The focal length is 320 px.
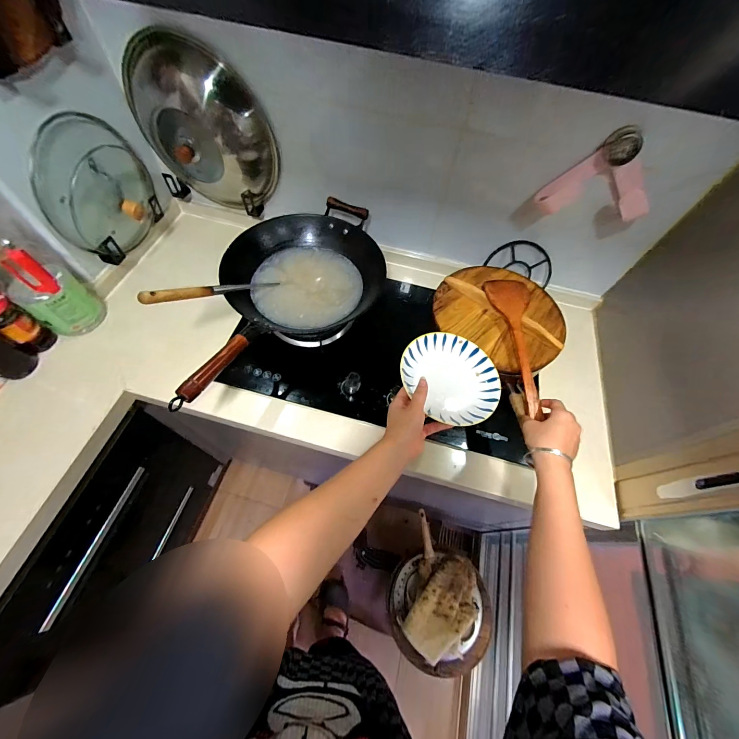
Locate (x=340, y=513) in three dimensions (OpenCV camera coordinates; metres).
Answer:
(-0.032, 0.161, 0.352)

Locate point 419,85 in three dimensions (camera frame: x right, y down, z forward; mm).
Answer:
(126, -713, 792)

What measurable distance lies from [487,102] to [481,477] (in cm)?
88.7

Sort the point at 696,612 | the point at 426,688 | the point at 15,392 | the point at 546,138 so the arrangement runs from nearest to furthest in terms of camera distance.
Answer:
the point at 696,612
the point at 15,392
the point at 546,138
the point at 426,688

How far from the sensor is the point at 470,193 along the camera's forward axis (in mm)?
897

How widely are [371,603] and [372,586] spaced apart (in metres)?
0.055

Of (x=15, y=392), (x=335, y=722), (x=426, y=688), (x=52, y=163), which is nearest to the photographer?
(x=335, y=722)

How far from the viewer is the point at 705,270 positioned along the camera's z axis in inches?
24.38

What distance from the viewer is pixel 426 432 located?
0.508 metres

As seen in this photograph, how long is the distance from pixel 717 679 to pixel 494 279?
72.9 centimetres

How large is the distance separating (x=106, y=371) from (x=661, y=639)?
1225 mm

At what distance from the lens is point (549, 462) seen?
1.397 ft

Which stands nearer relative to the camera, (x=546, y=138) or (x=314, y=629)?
(x=546, y=138)

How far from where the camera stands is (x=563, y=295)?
2.925 ft

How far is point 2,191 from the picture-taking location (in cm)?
59.0

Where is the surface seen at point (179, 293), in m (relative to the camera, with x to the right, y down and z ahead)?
(-0.336, -0.134, 0.558)

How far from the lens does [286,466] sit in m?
1.459

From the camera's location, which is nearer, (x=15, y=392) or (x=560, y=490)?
(x=560, y=490)

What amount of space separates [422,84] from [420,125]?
0.083 metres

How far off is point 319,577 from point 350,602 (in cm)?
110.4

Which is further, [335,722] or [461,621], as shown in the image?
[461,621]

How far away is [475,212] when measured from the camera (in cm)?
91.5

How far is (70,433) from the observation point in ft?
2.312
